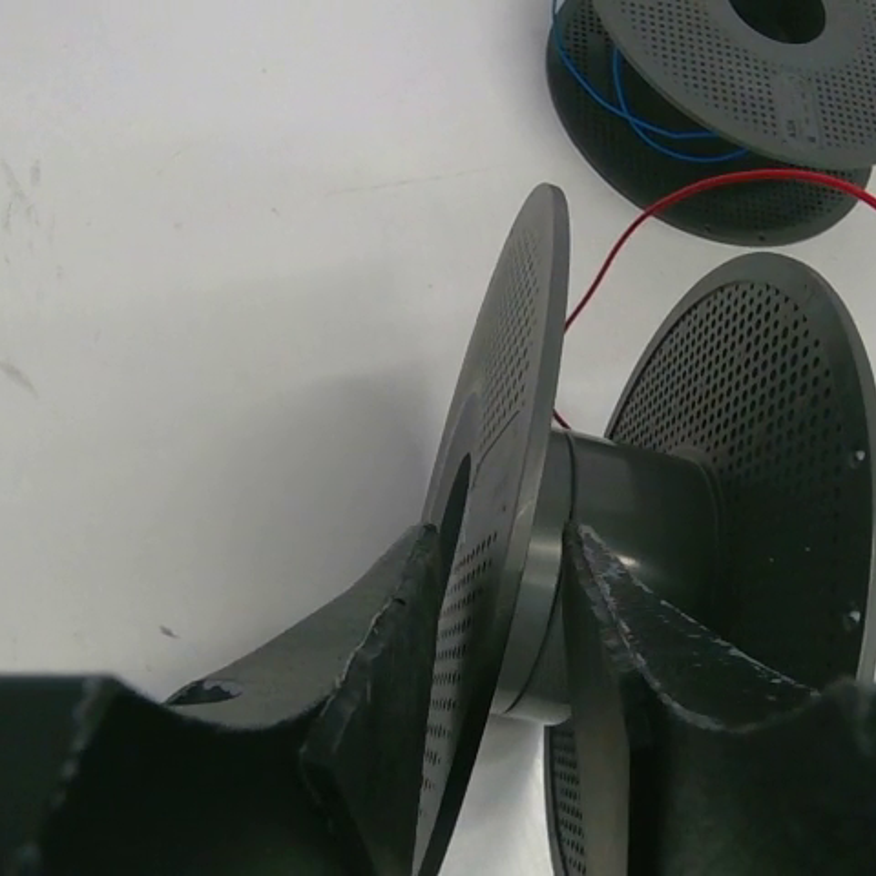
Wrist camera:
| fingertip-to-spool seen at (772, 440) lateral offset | Right 63 millimeters |
